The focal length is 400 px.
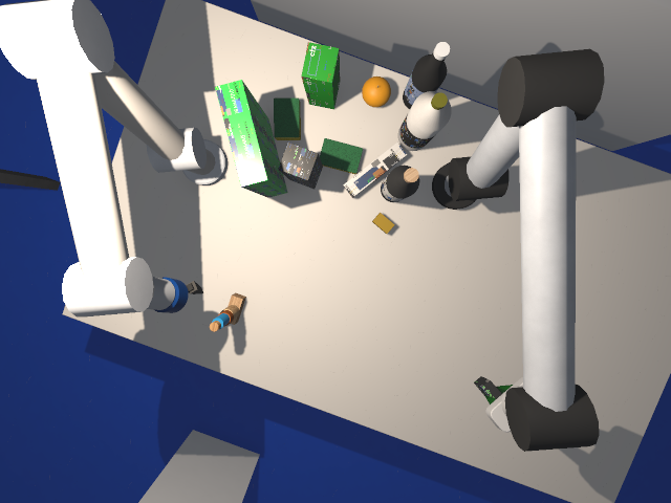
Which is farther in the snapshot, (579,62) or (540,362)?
(540,362)

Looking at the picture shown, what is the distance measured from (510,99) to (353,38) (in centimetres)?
127.4

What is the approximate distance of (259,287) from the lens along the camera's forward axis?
1163 millimetres

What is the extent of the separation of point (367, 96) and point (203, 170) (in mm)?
475

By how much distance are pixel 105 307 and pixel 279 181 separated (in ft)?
1.667

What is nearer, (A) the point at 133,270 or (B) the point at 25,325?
(A) the point at 133,270

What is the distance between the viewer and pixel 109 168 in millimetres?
623

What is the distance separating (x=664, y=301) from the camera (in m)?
1.141

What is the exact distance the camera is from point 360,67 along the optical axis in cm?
112.1

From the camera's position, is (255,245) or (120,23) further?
(120,23)

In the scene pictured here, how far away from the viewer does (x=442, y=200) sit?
110.3 centimetres

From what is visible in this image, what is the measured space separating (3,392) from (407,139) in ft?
7.433

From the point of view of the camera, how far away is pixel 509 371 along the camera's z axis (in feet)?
3.812

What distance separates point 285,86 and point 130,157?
487 mm

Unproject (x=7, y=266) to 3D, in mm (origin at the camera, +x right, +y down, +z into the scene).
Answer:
(-1579, 73, 1939)

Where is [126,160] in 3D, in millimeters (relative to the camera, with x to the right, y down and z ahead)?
(-598, -259, 1149)

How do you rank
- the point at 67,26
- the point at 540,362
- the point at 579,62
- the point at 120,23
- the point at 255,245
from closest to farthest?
the point at 67,26, the point at 579,62, the point at 540,362, the point at 255,245, the point at 120,23

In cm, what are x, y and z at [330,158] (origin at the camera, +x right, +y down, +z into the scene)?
(-1.3, -25.6, 111.2)

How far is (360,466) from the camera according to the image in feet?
6.433

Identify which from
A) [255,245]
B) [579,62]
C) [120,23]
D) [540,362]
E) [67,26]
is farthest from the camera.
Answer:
[120,23]

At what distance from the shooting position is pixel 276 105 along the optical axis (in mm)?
1092

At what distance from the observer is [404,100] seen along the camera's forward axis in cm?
110.8

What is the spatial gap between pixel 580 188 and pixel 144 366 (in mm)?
1958
